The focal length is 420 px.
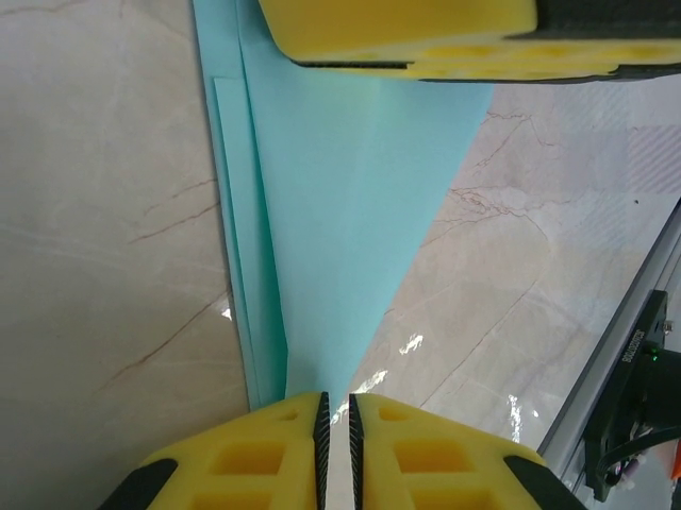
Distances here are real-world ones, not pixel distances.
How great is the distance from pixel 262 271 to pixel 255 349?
0.016 m

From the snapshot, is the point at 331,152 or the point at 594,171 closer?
the point at 331,152

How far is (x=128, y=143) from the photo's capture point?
0.063 metres

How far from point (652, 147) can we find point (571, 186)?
0.176 meters

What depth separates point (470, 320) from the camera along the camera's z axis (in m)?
0.145

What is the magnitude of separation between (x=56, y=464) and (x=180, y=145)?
0.052 m

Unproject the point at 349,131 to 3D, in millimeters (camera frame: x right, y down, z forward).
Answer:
(3, -28, 94)

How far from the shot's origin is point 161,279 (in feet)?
0.225

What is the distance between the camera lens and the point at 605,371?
0.973 ft

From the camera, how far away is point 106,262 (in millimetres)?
63

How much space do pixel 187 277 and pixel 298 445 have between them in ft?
0.109

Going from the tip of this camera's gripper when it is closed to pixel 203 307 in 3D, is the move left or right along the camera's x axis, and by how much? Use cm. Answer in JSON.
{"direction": "left", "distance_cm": 2.4}

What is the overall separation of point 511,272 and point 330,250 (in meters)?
0.099

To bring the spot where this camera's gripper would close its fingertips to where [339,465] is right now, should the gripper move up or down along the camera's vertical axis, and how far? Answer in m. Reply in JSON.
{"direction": "down", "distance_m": 0.018}

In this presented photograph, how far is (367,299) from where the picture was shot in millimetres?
105

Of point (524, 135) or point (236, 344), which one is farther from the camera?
point (524, 135)

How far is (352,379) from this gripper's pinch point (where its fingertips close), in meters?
0.013

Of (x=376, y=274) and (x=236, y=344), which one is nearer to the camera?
(x=236, y=344)

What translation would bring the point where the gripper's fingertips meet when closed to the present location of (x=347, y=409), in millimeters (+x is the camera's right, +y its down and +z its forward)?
(2, 4, 12)

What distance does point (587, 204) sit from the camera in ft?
0.723

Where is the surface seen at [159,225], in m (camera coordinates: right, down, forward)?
(-0.028, -0.005, 0.067)

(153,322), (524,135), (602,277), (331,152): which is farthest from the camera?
(602,277)

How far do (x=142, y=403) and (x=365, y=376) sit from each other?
2.23 inches

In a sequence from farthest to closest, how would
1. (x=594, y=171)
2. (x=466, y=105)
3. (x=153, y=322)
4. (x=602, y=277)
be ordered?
(x=602, y=277), (x=594, y=171), (x=466, y=105), (x=153, y=322)

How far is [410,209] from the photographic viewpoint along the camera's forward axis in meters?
0.112

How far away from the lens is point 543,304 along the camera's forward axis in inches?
7.51

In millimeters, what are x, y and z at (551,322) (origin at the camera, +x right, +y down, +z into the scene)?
(106, 32, 202)
